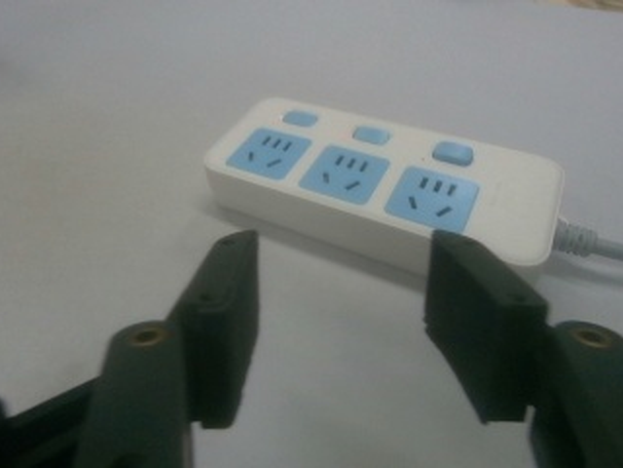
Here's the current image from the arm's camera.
How far off is pixel (219, 39) from whoever took this picture?
0.367 m
If you measured from the camera, would pixel (82, 266) or pixel (429, 433) be closer?
pixel (429, 433)
Which of pixel (411, 160) or pixel (92, 428) is the shorter distance from the camera?
pixel (92, 428)
Which lies at a shorter distance from the camera: pixel (528, 61) or pixel (86, 256)?
pixel (86, 256)
